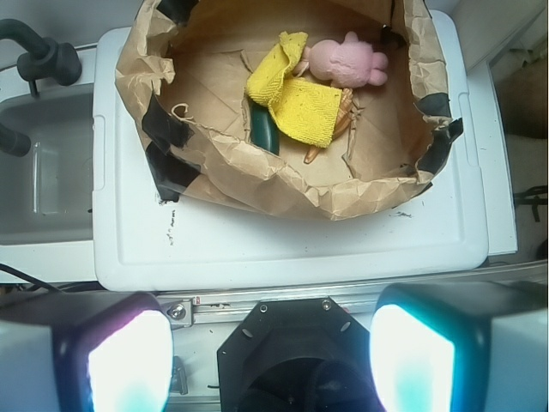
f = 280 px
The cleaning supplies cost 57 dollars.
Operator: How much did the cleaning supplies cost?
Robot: 57 dollars
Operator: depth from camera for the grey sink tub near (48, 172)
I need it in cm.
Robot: approx. 30.1 cm
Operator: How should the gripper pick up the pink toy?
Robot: Gently, around its body
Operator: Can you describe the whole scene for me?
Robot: A crumpled brown paper bag with black tape on it sits open on a white plastic surface, holding a pink toy, a yellow cloth, a dark green item and something orange-brown partly covered. A grey sink with a dark tap is on the left. Parts of the gripper, with bright glowing areas, show along the bottom.
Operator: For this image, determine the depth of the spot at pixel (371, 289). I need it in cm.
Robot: approx. 27.1 cm
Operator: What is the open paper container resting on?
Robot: A white plastic surface
